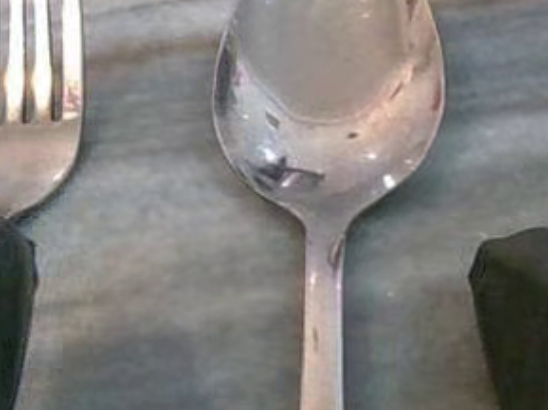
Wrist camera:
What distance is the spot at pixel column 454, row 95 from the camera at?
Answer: 13.9 cm.
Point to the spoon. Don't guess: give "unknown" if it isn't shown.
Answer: column 325, row 116
